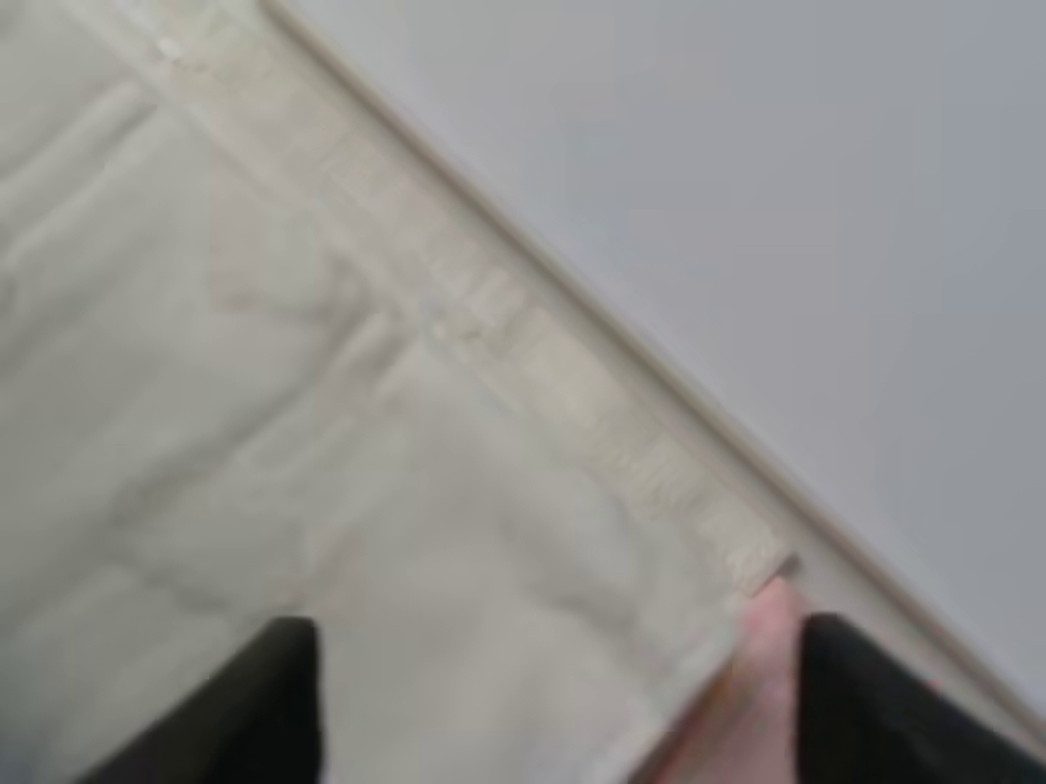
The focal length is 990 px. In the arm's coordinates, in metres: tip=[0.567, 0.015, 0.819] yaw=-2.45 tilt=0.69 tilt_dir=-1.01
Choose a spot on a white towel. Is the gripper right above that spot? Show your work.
White towel: pixel (329, 459)
Spot straight below the gripper: (483, 660)
Offset right in the image ≈ -0.032 m
Offset up in the image ≈ 0.038 m
Image right, in the arm's axes = (cos(yaw), sin(yaw)) = (cos(-2.45), sin(-2.45)) = (-0.770, -0.638)
Image up, in the arm's axes = (-sin(yaw), cos(yaw)) = (0.638, -0.770)
Move = offset right · image right + offset up · image up = -0.032 · (-0.770, -0.638) + 0.038 · (0.638, -0.770) = (0.049, -0.009) m
Goal = tip + move = (0.567, 0.015) + (0.049, -0.009) = (0.616, 0.006) m
Length of the move = √(0.049² + (-0.009)²) = 0.050 m
Lined up (within 0.02 m)? 0.050 ≥ 0.02, so no
